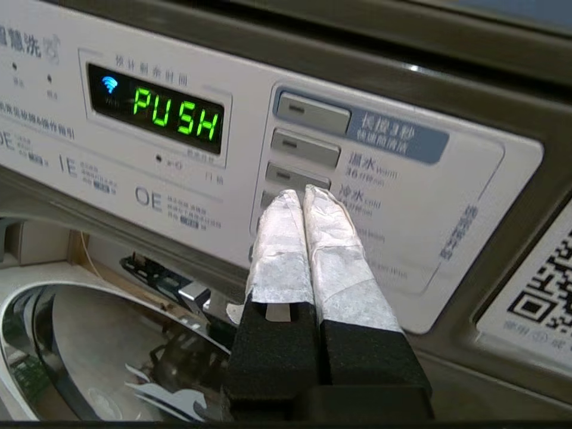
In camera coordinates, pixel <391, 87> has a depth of 0.138 meters.
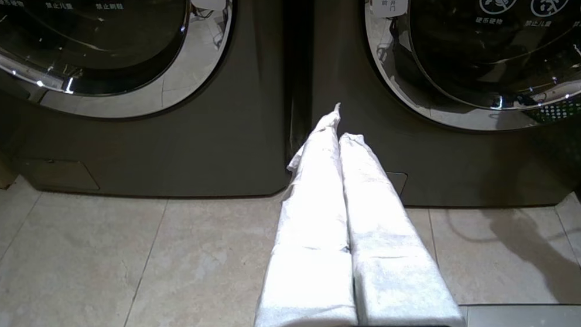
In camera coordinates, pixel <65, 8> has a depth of 0.612 meters.
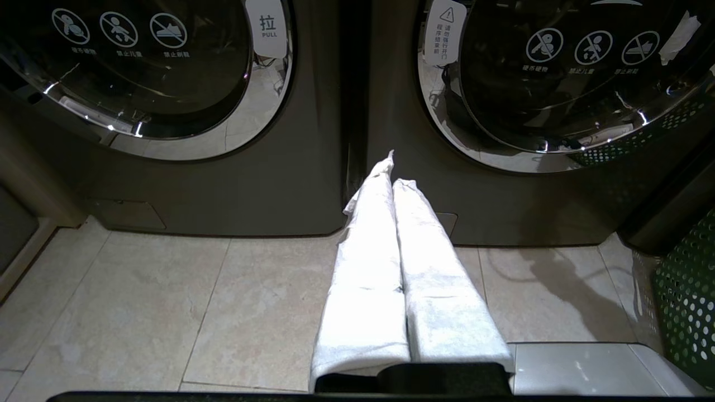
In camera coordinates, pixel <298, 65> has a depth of 0.627 meters.
